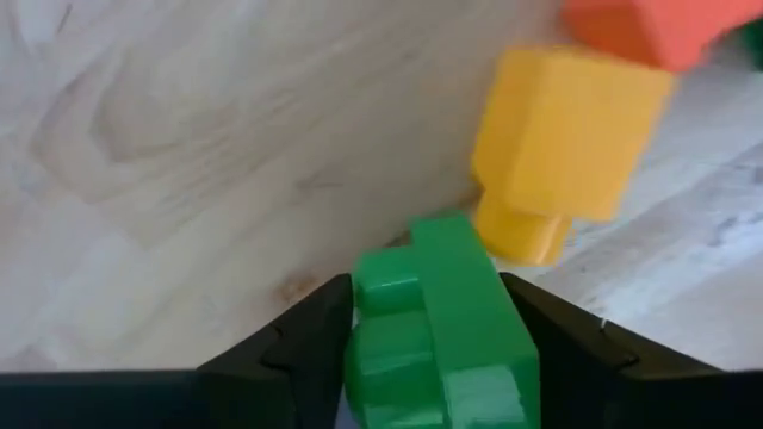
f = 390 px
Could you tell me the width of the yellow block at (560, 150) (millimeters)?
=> 46 mm
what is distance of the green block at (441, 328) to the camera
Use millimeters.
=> 78 mm
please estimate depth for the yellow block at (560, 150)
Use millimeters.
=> 107 mm
